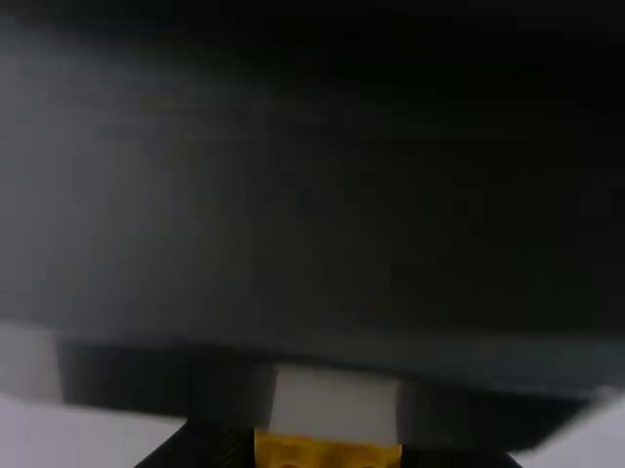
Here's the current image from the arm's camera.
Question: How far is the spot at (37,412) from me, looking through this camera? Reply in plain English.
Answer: In camera coordinates, the spot at (37,412) has a depth of 0.136 m.

